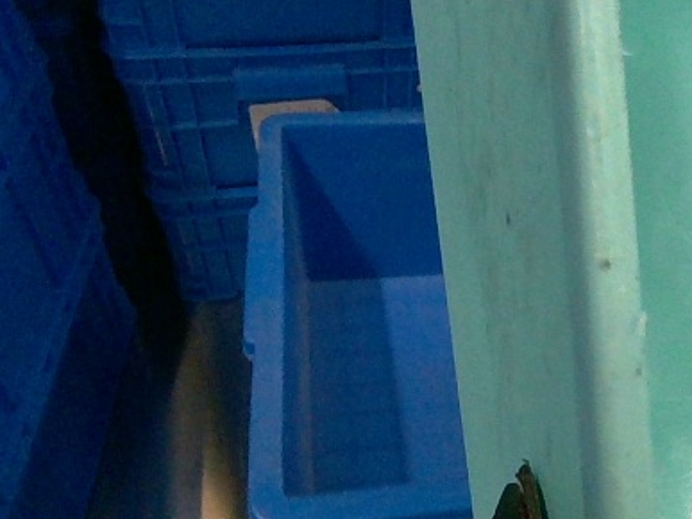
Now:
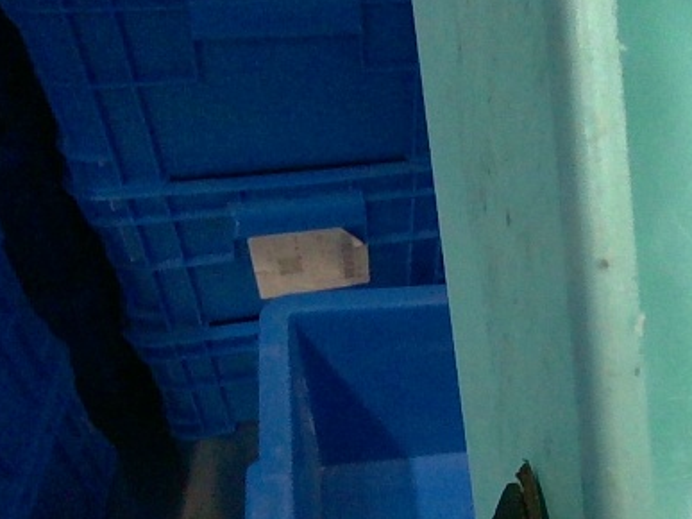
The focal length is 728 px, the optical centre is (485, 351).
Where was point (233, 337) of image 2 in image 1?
[235, 198]
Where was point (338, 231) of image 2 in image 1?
[324, 102]
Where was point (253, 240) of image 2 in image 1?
[253, 108]
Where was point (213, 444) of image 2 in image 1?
[217, 309]
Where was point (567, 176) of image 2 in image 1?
on the gripper
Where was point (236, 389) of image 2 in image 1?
[238, 252]
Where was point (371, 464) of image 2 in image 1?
[347, 286]
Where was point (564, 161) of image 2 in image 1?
on the gripper
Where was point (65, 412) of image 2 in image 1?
[95, 256]
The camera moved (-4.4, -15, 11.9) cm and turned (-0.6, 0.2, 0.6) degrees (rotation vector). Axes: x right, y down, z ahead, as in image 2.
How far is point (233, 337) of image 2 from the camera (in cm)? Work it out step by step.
Same point in image 1: (235, 198)
Lens distortion: small
Without the rotation = (235, 198) rotated by (0.6, -0.2, -0.6) degrees = (230, 192)
Parallax in y = 192 - 337 = -145 px
Pixels from centre = 192 - 351 = -159 px
Depth = (focal length · move down - pixels from centre · move ahead) / parallax = (728 · (-15) - (-159) · 11.9) / (-145) = (-10920 - (-1892.1)) / (-145) = -9027.9 / (-145) = 62.3 cm
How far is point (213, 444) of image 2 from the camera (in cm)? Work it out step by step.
Same point in image 1: (217, 309)
Lens distortion: small
Without the rotation = (217, 309) rotated by (0.6, -0.2, -0.6) degrees = (213, 304)
Parallax in y = 304 - 444 = -140 px
Pixels from centre = 304 - 351 = -47 px
Depth = (focal length · move down - pixels from centre · move ahead) / parallax = (728 · (-15) - (-47) · 11.9) / (-140) = (-10920 - (-559.3)) / (-140) = -10360.7 / (-140) = 74.0 cm
